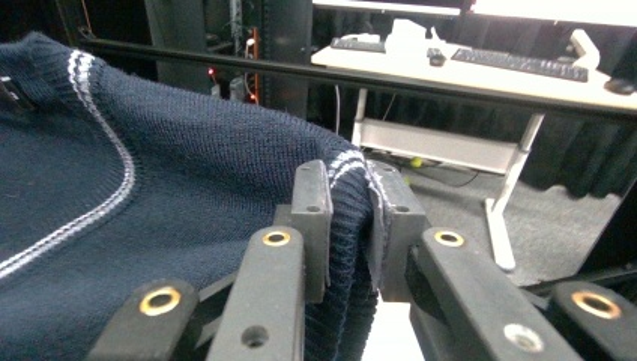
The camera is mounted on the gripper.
What's the camera depth reading for the black bar at pixel (421, 84) in centimeters? Just the number. 92.3
Is the surface at (272, 38) nearer to the camera than the surface at (383, 262), or the other way round? surface at (383, 262)
Determine whether the surface at (380, 80) is positioned at a distance of less than 43 cm from the camera. Write 1 for yes and 0 for no. 0
Guess how far the surface at (340, 226) is from the lens. [centimeters] Just the number. 9.5
